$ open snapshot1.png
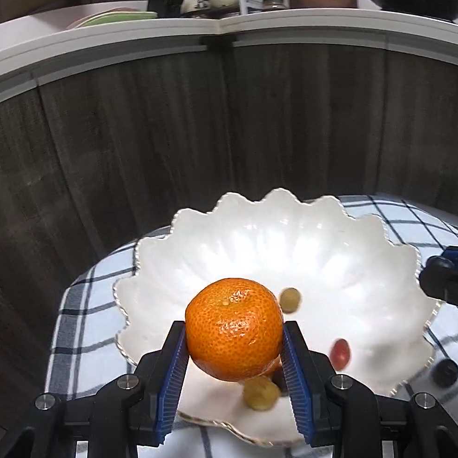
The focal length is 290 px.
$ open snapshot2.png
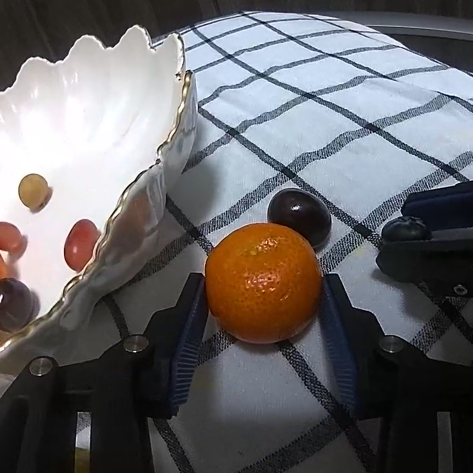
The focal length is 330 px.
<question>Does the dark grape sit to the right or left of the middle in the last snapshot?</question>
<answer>left</answer>
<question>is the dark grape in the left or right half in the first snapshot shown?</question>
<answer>right</answer>
